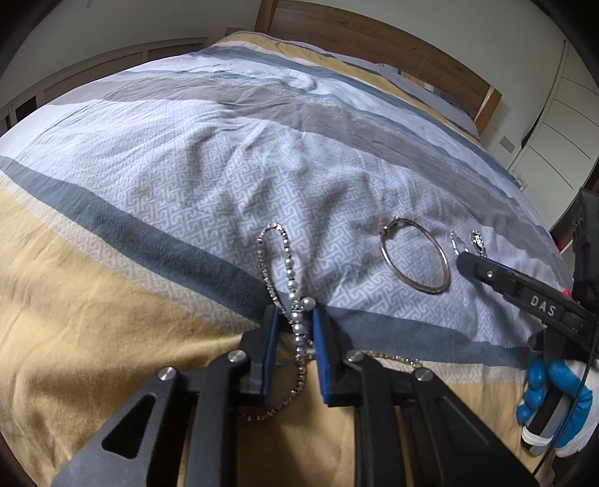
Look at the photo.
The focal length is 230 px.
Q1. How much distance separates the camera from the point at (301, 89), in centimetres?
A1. Looks like 38.7 cm.

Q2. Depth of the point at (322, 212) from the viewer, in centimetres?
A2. About 14.7 cm from the camera.

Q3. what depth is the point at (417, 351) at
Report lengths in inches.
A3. Roughly 4.2 in.

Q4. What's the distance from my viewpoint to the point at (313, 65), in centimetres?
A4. Around 78.7 cm.

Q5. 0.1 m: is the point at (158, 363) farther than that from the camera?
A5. No.

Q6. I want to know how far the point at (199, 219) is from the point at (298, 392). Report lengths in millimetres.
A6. They're about 101 mm apart.

